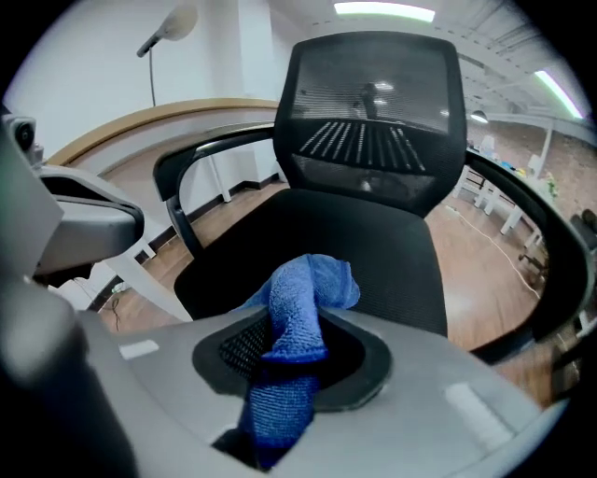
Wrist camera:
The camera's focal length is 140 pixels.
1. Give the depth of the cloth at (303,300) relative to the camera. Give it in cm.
around 8.8 centimeters
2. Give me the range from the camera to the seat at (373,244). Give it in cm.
around 27.5 centimeters
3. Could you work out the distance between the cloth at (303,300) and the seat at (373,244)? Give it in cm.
around 24.7 centimeters
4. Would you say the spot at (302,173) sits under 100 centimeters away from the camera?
yep
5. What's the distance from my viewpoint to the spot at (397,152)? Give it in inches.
around 10.2 inches
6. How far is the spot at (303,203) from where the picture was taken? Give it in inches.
around 16.1 inches
